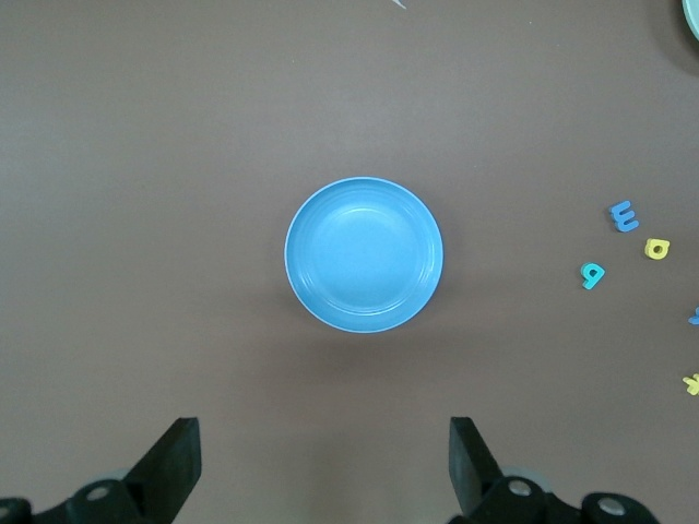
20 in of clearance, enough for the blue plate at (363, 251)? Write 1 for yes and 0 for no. 1
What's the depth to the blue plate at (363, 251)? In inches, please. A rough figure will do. 21
